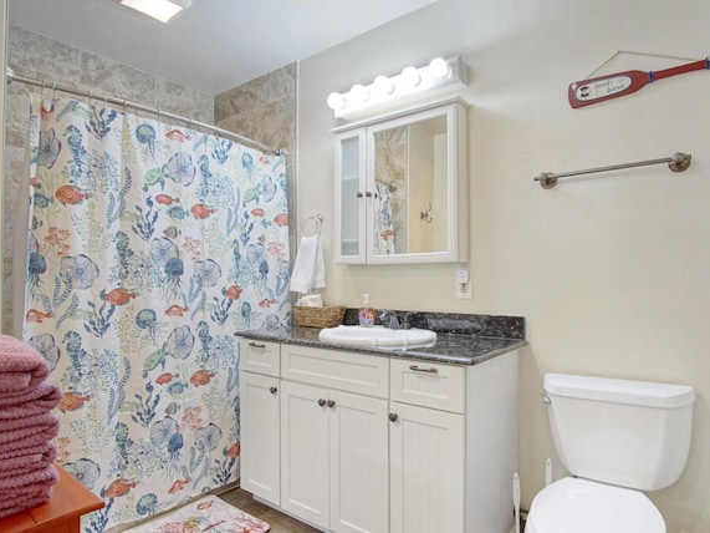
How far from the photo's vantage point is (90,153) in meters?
2.00

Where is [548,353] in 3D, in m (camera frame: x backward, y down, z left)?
(-1.88, 0.36, -0.80)

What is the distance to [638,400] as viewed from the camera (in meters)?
1.48

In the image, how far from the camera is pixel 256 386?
2.26 m

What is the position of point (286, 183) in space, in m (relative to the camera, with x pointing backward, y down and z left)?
(-2.88, -0.51, 0.42)

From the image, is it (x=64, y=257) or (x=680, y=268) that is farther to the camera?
(x=64, y=257)

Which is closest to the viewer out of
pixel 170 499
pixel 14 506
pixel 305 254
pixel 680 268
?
pixel 14 506

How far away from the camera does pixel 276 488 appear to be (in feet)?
7.06

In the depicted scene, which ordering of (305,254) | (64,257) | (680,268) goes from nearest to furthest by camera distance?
1. (680,268)
2. (64,257)
3. (305,254)

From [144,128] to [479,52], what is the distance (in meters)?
1.58

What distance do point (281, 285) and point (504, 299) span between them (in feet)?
4.35

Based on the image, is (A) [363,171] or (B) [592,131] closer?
(B) [592,131]

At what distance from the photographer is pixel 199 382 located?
2.37m

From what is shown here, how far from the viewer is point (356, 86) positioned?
2401 millimetres

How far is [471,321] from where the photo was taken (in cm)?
208

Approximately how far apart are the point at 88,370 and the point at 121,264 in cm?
47

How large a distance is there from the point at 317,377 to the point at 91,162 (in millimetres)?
1331

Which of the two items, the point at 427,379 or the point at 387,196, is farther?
the point at 387,196

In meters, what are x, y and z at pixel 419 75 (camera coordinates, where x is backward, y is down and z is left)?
(-2.18, -0.90, -0.31)

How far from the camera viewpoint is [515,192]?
1989 millimetres

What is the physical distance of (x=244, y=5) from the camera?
226 cm

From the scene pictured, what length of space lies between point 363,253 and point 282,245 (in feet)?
1.99

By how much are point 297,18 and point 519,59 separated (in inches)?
44.9
